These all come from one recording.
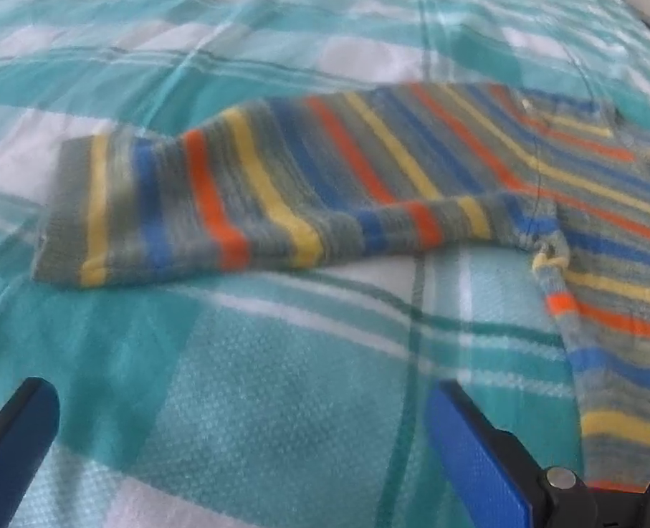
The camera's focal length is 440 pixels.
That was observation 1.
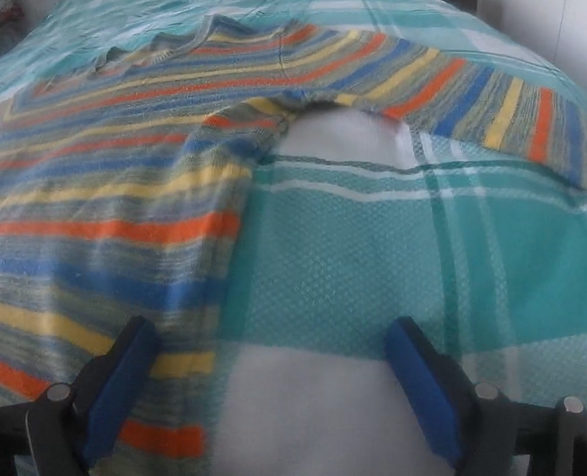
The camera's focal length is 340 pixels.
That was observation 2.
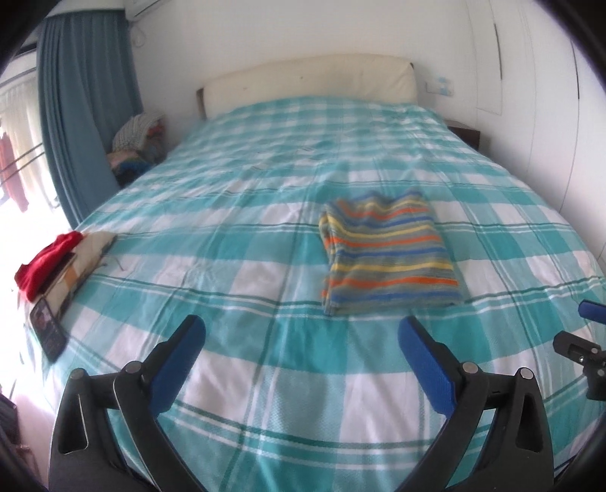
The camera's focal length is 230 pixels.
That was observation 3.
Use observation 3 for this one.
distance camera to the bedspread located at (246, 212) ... 48.8 cm.
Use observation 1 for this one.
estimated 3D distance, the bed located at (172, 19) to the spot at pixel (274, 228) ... 28.4 cm.
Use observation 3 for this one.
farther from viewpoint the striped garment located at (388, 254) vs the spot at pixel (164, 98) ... The spot at pixel (164, 98).
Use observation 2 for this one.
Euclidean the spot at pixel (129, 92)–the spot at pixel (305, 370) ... 27.2 cm.
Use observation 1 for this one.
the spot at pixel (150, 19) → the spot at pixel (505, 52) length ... 33.1 cm.
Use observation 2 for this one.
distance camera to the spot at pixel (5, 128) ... 26.7 cm.
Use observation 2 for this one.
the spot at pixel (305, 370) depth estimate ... 10.2 cm.
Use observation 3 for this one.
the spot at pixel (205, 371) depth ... 22.6 cm.
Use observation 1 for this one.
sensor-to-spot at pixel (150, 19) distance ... 33.9 cm.
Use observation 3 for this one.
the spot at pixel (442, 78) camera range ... 121.1 cm.
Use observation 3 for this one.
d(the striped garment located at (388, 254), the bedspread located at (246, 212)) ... 30.9 cm.
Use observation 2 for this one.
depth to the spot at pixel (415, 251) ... 12.8 cm.
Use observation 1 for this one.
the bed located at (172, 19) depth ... 33.9 cm.
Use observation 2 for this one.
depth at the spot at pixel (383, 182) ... 15.7 cm.
